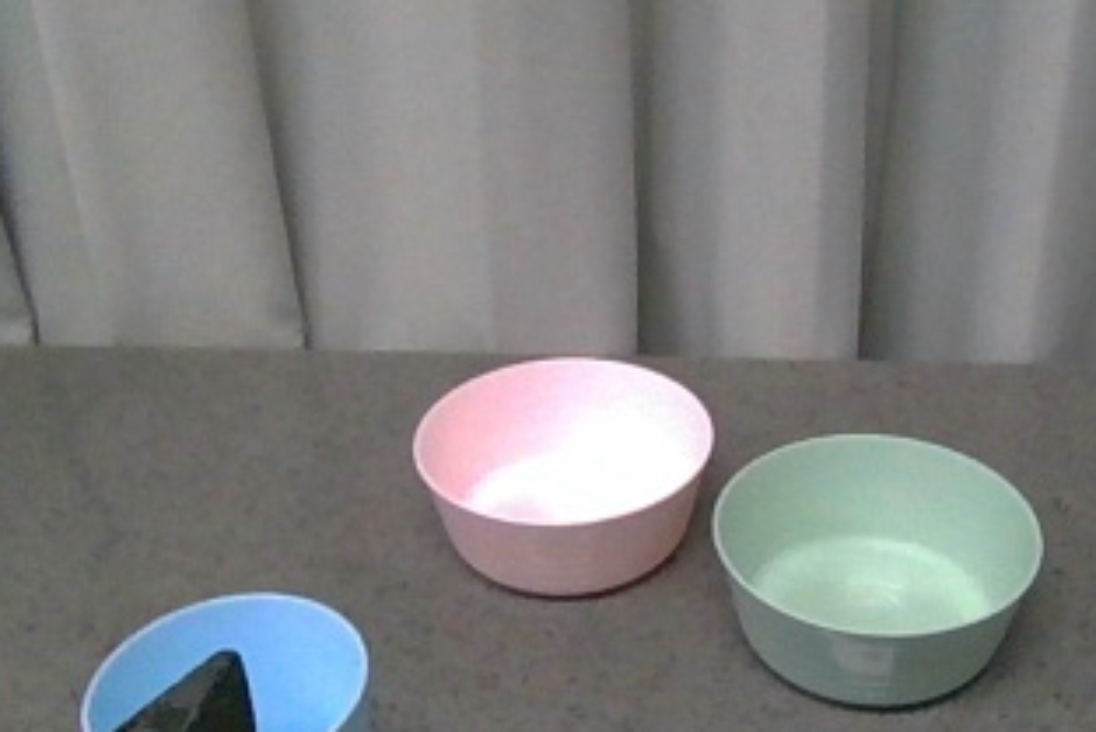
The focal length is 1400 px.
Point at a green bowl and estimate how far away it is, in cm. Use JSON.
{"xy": [880, 555], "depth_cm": 56.4}
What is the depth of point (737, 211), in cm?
68.6
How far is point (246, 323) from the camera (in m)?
0.72
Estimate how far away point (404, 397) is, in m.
0.68
